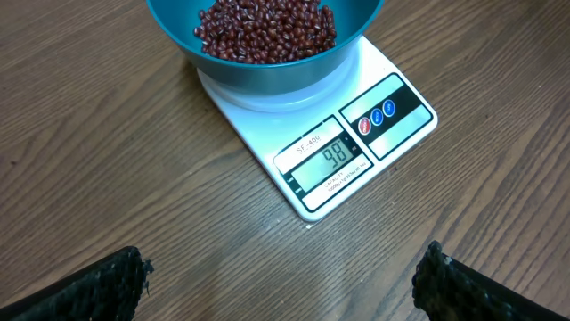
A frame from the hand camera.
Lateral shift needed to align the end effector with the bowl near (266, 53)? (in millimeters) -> left: 15
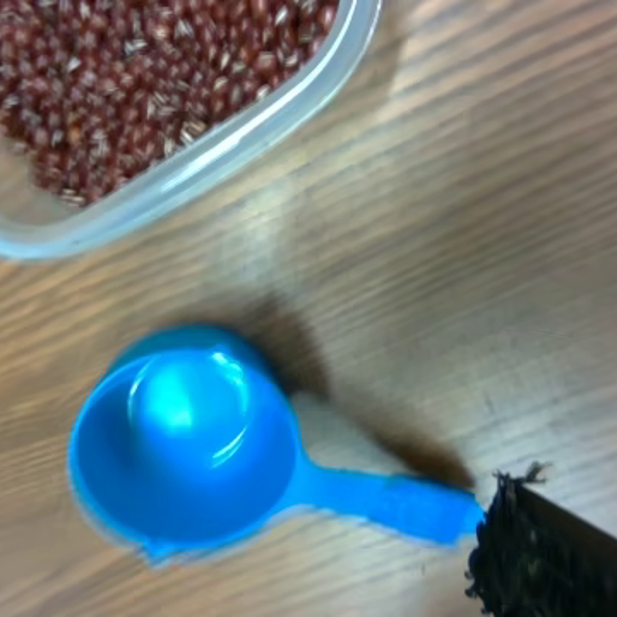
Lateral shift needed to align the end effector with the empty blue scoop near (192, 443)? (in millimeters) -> left: 22
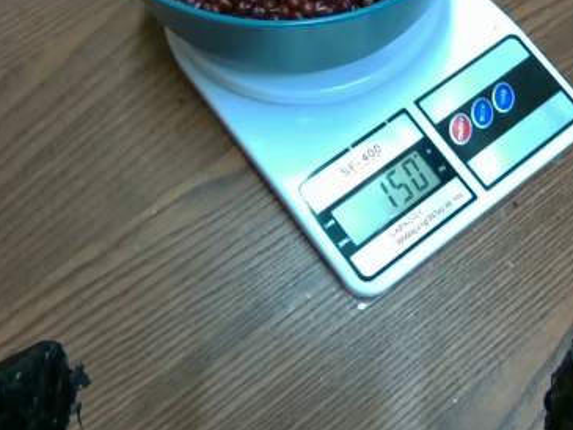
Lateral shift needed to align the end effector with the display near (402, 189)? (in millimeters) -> right: 38
